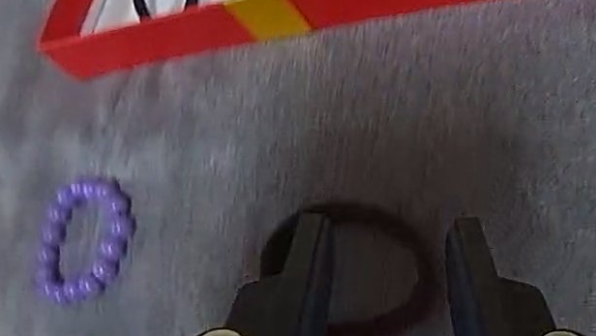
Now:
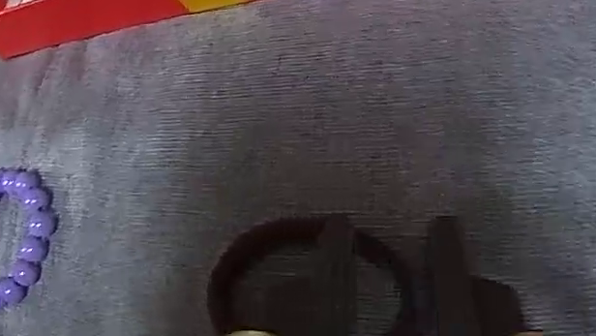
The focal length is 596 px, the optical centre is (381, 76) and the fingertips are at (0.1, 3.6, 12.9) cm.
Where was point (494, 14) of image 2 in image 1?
[527, 43]
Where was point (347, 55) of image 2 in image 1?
[400, 80]
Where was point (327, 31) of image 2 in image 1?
[382, 59]
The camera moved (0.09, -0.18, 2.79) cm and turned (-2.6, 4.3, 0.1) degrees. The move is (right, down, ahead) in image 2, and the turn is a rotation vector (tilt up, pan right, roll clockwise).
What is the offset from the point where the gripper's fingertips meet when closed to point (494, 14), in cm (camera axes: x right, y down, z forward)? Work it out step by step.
In image 1: (527, 43)
Lens distortion: small
Without the rotation = (527, 43) rotated by (2.6, -4.3, -0.1) degrees = (481, 16)
Shift in x = 481 - 494 = -13 px
Pixels from centre = 481 - 381 = 100 px
Depth = (focal length × move right - pixels from centre × move ahead) / shift = (596 × 0.09 - 100 × 2.79) / (-13) = (53.64 - 279) / (-13) = -225.36 / (-13) = 17.3 cm
Right of the camera = (x - centre x) × depth / focal length = (494 - 381) × 17.3 / 596 = 3.3 cm
Down from the camera = (y - centre y) × depth / focal length = (14 - 76) × 17.3 / 596 = -1.8 cm
Offset = (right, down, depth) - fingertips = (3.3, -1.8, 17.3) - (0.1, 3.6, 12.9) = (3.2, -5.4, 4.4) cm
Between the fingers? no
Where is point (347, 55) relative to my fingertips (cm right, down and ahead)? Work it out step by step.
In image 1: (400, 80)
Lens distortion: small
Without the rotation = (400, 80) rotated by (2.6, -4.3, -0.1) degrees = (355, 53)
Shift in x = 355 - 347 = 8 px, too small to triangulate
Estimated depth ≈ 18.0 cm
Right of the camera = (x - centre x) × depth / focal length = (347 - 381) × 18.0 / 596 = -1.0 cm
Down from the camera = (y - centre y) × depth / focal length = (55 - 76) × 18.0 / 596 = -0.6 cm
Offset = (right, down, depth) - fingertips = (-1.0, -0.6, 18.0) - (0.1, 3.6, 12.9) = (-1.1, -4.2, 5.1) cm
Between the fingers? no
